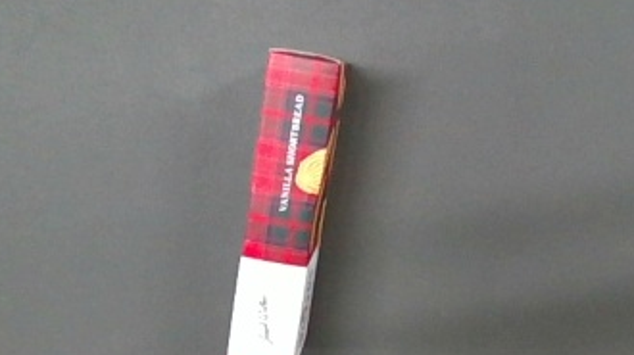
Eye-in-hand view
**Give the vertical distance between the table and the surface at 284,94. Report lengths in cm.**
10.0cm

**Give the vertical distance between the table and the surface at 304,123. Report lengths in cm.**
9.9cm

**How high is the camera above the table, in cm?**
52.9cm

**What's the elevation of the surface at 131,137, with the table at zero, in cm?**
0.0cm

